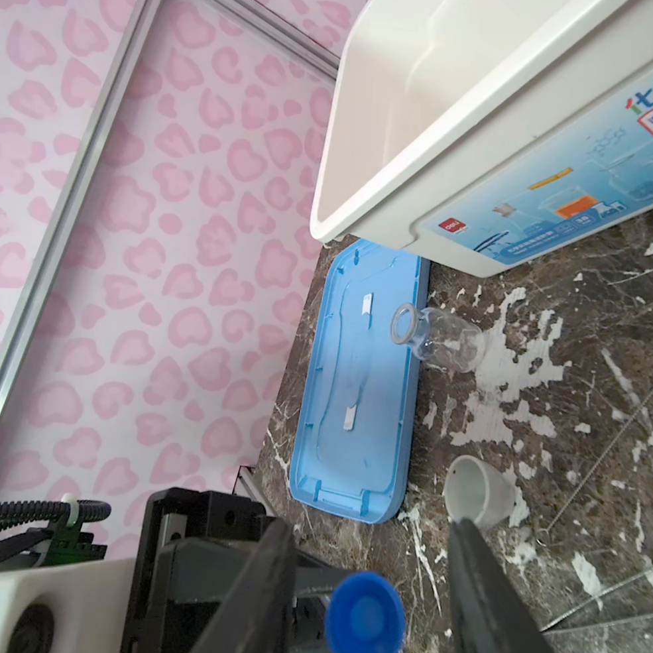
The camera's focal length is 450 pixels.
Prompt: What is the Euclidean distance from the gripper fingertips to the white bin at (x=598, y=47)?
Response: 0.202 m from the fingertips.

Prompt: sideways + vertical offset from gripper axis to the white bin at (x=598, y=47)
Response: You'd move 0.101 m right and 0.089 m up.

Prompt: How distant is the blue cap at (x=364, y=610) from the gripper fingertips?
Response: 0.011 m in a straight line.

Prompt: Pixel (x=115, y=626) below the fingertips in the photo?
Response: Yes.

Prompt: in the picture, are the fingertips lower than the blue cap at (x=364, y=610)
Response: No.

